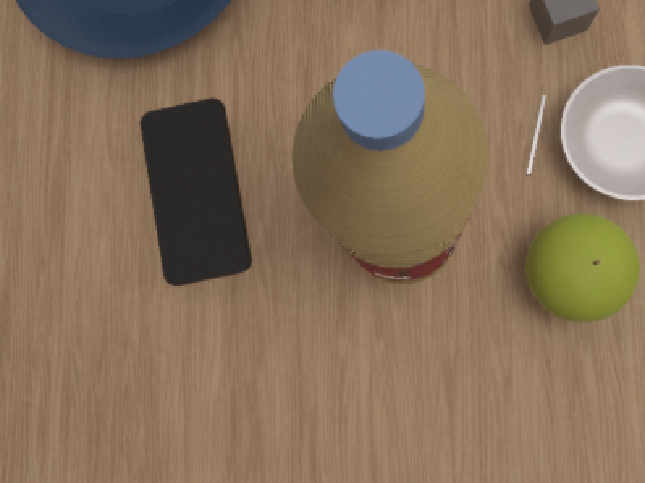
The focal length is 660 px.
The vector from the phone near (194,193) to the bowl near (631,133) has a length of 0.351 meters.
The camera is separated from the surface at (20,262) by 0.562 meters.
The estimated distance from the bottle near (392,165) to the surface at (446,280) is 0.285 meters.
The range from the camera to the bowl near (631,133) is 0.498 meters.
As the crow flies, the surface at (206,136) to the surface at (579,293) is 0.315 meters.
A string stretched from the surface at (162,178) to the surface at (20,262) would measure 0.137 meters.
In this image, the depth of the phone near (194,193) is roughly 0.539 meters.
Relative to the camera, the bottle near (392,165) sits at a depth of 0.239 meters.
